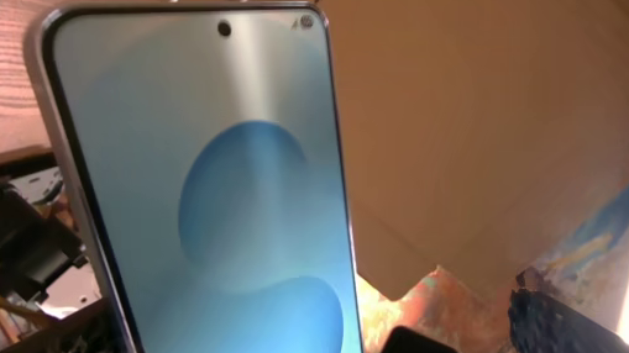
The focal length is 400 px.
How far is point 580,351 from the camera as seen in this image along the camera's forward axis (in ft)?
0.23

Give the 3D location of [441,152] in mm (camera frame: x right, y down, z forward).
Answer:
(271, -51, 835)

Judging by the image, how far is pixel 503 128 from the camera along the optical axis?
0.79m

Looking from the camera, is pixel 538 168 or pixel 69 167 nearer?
pixel 69 167

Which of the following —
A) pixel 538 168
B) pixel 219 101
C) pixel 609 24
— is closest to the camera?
pixel 219 101

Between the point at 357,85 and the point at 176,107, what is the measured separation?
0.79 meters

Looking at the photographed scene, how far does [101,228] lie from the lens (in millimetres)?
75

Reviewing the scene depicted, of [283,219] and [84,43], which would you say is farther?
[283,219]

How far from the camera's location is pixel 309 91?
109mm

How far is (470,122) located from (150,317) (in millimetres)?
810

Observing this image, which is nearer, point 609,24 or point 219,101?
point 219,101

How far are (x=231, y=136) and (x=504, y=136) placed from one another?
31.90 inches

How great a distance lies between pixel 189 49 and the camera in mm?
82

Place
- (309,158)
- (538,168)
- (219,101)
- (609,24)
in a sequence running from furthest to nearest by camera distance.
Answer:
(538,168)
(609,24)
(309,158)
(219,101)

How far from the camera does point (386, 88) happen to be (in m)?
0.82

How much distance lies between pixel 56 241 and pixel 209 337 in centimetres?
45.4

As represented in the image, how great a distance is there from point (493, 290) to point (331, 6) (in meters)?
0.73

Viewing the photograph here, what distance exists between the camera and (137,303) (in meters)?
0.08

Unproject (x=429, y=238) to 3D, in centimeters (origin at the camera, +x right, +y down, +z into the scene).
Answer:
(26.4, 14.3, 90.9)

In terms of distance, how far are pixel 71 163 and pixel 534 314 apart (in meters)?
0.10

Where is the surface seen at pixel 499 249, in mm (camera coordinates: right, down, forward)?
(417, 165, 879)

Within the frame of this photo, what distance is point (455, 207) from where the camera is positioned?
86.9cm

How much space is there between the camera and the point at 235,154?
9.4 centimetres
